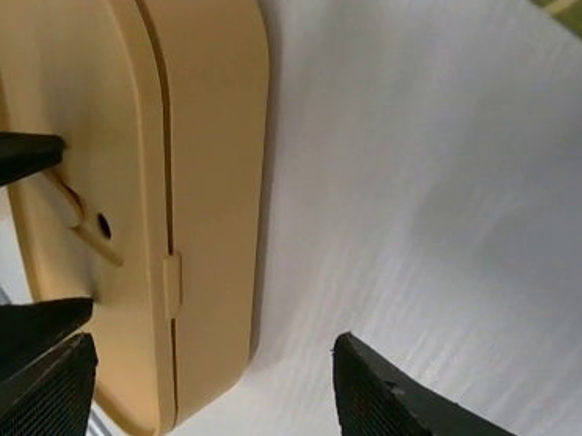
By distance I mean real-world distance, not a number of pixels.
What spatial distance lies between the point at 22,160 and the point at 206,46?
0.07 m

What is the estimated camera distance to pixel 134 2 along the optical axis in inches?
5.79

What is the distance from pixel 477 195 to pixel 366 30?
0.05 m

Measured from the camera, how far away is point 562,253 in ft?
0.48

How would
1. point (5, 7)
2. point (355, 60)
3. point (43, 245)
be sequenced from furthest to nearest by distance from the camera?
point (43, 245) → point (5, 7) → point (355, 60)

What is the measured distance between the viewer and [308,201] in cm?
19.8

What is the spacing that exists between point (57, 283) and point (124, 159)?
4.07 inches

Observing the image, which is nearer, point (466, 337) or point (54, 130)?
point (466, 337)

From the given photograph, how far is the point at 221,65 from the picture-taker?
0.549 ft

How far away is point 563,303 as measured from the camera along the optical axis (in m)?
0.15

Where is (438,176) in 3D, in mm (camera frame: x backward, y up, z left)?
(-162, 10, -37)

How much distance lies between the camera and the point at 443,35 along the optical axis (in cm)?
14.9

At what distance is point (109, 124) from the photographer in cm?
17.2

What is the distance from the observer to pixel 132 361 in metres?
0.22

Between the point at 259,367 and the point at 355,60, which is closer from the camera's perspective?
the point at 355,60

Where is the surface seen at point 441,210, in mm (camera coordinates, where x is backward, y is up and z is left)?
(-165, 2, -39)

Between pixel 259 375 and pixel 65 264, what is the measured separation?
0.09 m

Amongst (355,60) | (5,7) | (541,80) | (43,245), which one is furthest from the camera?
(43,245)

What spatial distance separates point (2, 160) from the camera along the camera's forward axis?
178mm

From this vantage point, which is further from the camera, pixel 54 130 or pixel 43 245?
pixel 43 245

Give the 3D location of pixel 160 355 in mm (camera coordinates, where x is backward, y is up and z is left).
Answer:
(-200, -46, 44)

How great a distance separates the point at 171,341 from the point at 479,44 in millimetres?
126

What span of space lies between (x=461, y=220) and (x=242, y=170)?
0.07 metres
